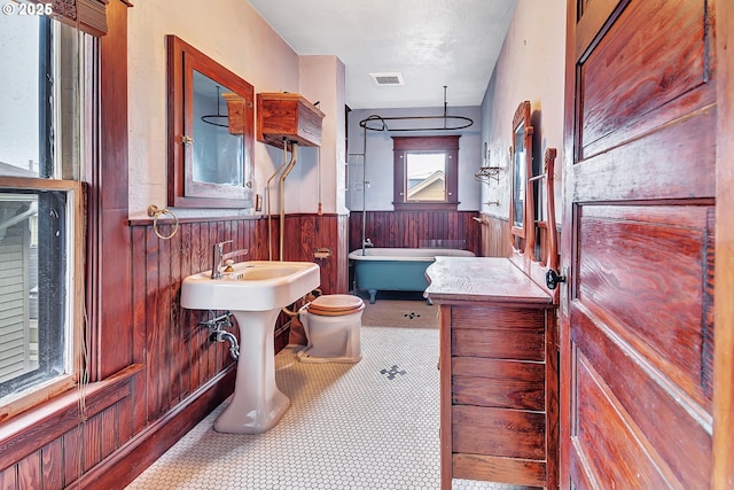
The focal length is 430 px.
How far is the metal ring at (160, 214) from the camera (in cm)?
190.3
